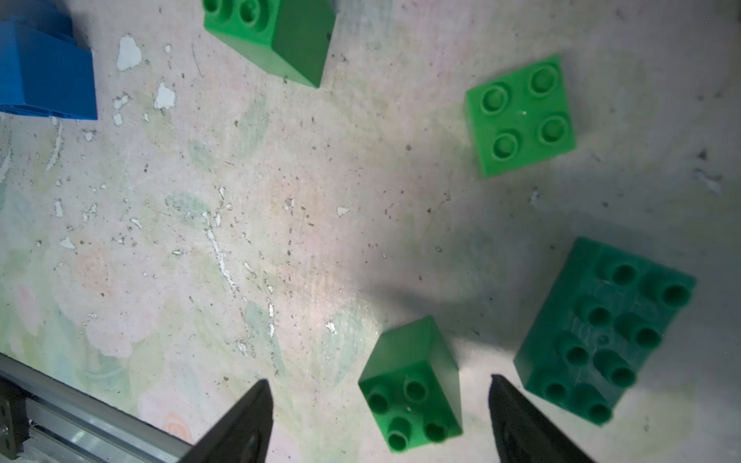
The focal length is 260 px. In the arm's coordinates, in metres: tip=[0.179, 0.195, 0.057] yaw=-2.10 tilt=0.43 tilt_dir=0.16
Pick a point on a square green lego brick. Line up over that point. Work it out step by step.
Square green lego brick: pixel (518, 119)
Going straight down, the gripper lands at: (384, 365)
Error right in the image ≈ 0.046 m
Error up in the image ≈ 0.090 m
Image right, in the arm's axes = (cos(yaw), sin(yaw)) = (cos(-2.10), sin(-2.10)) = (-0.505, -0.863)
Image up, in the arm's axes = (-sin(yaw), cos(yaw)) = (0.863, -0.505)
Move = error right * image right + error up * image up = 0.046 * (-0.505, -0.863) + 0.090 * (0.863, -0.505) = (0.054, -0.085) m
Target = tip + move = (0.179, 0.195) + (0.054, -0.085) = (0.233, 0.110) m
Distance to move = sqrt(0.054^2 + (-0.085)^2) = 0.101 m
Lined up to begin with (within 0.02 m)? 0.101 >= 0.02, so no
